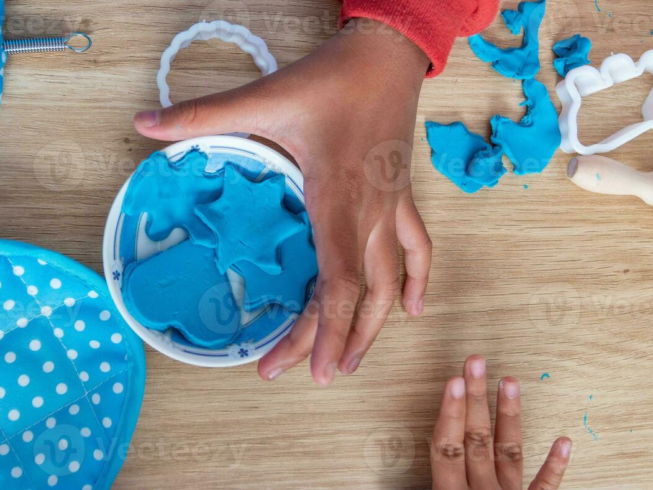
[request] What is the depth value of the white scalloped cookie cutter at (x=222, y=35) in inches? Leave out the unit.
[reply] 13.1
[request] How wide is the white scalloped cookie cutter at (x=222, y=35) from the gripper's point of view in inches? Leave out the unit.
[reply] 2.2
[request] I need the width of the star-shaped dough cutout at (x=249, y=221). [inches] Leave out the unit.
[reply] 2.0
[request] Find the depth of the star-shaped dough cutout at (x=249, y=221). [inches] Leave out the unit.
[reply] 12.2
